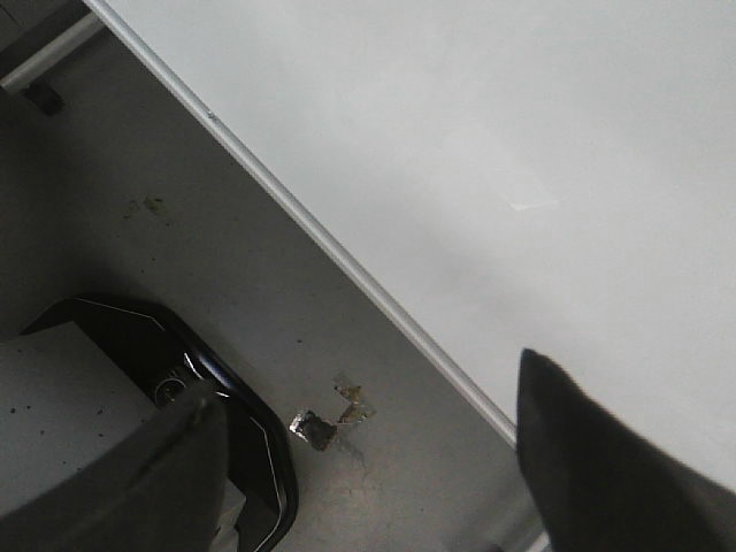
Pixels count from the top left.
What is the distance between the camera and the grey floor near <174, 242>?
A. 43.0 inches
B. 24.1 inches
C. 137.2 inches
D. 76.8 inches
A
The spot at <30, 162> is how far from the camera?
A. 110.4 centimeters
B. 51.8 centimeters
A
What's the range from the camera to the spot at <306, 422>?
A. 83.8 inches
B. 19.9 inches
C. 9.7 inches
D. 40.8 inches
D
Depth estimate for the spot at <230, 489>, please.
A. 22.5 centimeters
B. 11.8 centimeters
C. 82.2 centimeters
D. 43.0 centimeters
C
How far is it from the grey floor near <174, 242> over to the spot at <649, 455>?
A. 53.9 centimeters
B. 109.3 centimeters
B
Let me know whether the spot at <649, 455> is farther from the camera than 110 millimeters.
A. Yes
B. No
B
